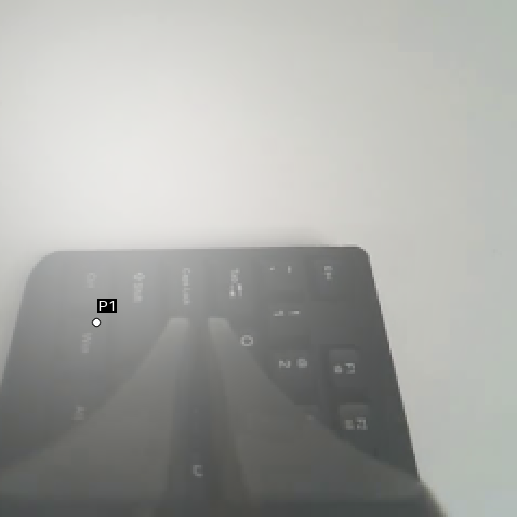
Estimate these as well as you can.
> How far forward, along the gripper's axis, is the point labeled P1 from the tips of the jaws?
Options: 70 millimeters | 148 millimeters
70 millimeters
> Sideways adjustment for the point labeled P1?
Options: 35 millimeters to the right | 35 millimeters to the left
35 millimeters to the left
